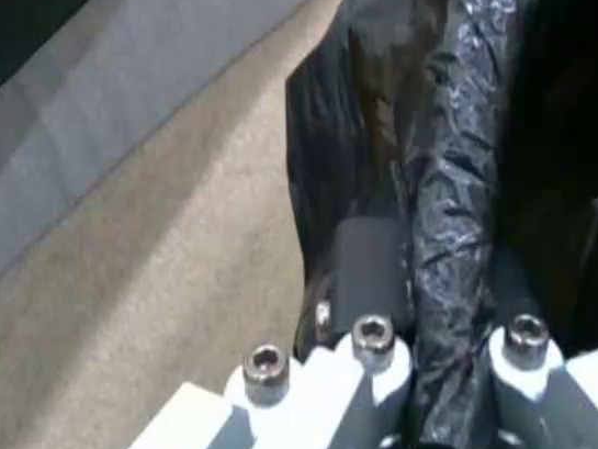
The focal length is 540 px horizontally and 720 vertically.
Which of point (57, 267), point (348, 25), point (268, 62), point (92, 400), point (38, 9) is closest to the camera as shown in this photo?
point (348, 25)

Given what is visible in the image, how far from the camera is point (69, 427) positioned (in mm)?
513

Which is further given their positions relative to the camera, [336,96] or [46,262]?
[46,262]

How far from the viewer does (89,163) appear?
611 mm

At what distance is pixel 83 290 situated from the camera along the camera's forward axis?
57.8 cm

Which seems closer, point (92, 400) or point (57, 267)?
point (92, 400)

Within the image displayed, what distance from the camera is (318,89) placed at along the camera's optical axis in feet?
0.528

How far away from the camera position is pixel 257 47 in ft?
2.393

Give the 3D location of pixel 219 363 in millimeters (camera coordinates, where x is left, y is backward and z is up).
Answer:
(73, -528, -99)

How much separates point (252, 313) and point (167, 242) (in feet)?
0.388

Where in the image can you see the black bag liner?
(453, 175)

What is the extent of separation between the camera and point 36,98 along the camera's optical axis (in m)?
0.528

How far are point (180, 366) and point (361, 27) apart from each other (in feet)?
1.415

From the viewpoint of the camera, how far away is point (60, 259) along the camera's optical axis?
0.597 metres

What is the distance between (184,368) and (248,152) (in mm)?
211

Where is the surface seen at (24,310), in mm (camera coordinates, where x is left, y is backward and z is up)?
(271, -573, -64)

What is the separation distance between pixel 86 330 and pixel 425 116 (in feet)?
1.679

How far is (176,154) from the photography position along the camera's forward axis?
653mm
